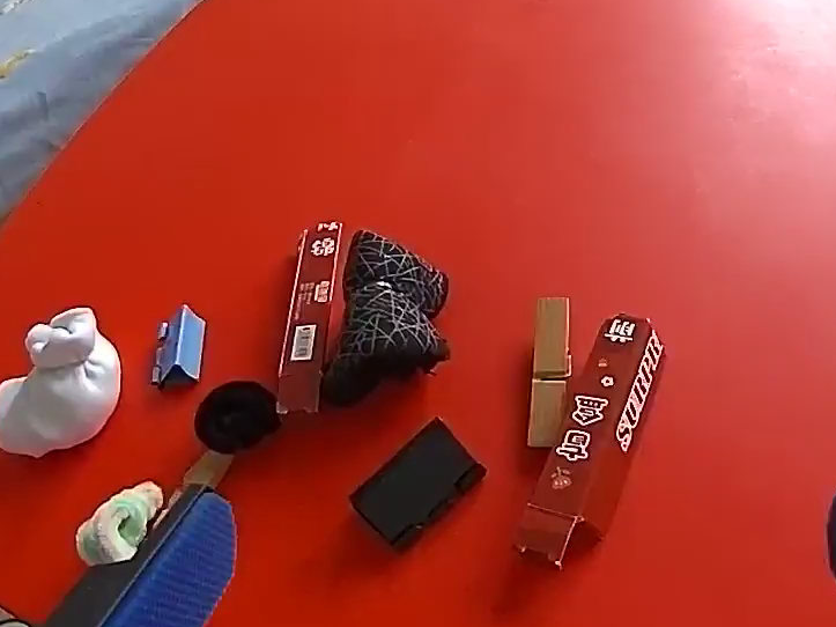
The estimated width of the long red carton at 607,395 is 1 inch.
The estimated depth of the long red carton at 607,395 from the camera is 9 inches.
